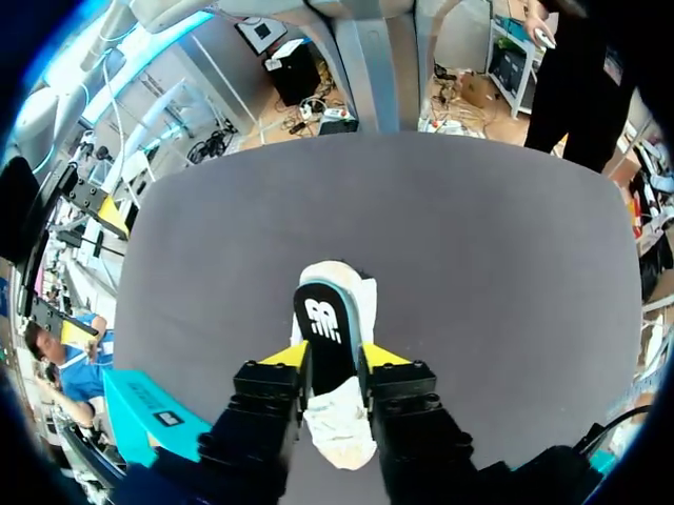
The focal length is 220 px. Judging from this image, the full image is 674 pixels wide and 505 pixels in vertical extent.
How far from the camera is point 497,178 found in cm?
30.8

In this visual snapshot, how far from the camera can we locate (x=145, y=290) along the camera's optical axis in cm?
46.5

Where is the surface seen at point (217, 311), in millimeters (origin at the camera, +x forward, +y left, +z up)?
(374, 224, -103)

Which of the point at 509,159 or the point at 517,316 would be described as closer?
the point at 517,316

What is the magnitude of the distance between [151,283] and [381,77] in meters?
0.878

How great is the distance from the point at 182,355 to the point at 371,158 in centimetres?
56.5

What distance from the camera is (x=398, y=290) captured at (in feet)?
1.000

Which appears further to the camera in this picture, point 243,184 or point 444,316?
point 243,184

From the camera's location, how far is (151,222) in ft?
1.804

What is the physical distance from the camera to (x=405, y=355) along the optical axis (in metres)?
0.275

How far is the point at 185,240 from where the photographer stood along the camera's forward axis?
0.458m

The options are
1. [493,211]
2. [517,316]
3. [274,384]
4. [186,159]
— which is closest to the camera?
[274,384]

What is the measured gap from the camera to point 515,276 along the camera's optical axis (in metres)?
0.259

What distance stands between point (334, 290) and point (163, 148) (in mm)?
3941

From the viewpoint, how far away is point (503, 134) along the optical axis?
3.646ft

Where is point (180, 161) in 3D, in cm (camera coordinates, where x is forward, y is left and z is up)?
(204.0, 187.4, 116.9)

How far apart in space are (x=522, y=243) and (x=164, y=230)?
83.4cm

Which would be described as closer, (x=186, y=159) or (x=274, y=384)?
(x=274, y=384)

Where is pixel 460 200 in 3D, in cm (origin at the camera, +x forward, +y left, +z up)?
(31.7, -20.7, 9.5)

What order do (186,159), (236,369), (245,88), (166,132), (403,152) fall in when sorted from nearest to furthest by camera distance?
(236,369) < (403,152) < (245,88) < (186,159) < (166,132)

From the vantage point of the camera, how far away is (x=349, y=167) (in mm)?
389

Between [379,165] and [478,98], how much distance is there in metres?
1.754

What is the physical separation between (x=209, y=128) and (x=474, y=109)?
282.2 centimetres
